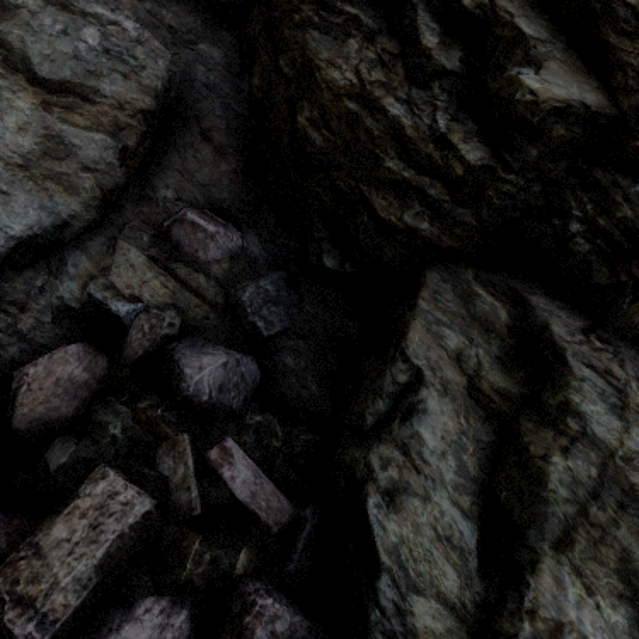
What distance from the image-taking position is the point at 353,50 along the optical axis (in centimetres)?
398

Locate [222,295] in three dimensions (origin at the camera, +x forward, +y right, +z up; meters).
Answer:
(4.50, -0.83, 0.20)

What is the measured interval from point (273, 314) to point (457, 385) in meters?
1.70

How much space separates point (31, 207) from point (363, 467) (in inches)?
125

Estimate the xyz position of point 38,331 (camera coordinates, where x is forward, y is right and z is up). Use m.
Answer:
(4.02, -2.20, -0.09)

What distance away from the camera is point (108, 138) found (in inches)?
175

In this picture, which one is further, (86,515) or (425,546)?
(86,515)

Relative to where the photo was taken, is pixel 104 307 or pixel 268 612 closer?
pixel 268 612

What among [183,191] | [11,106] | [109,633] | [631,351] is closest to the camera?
[109,633]

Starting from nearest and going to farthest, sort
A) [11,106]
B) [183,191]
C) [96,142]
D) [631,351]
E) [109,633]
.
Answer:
[109,633]
[631,351]
[11,106]
[96,142]
[183,191]

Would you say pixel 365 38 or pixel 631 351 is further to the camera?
pixel 365 38

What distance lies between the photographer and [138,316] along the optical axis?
4214mm

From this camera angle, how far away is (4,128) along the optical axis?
396 centimetres

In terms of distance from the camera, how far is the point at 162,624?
3.12m

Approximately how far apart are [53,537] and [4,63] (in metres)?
3.54

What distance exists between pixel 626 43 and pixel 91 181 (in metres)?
3.85

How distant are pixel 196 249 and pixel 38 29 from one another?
214cm

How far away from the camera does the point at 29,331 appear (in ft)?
13.1

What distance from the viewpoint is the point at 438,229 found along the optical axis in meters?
3.90

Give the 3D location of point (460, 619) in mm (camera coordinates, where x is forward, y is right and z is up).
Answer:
(2605, 631, -1376)

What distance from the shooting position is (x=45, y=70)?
4187 millimetres

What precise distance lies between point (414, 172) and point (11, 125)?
3.08m

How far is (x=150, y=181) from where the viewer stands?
4840mm
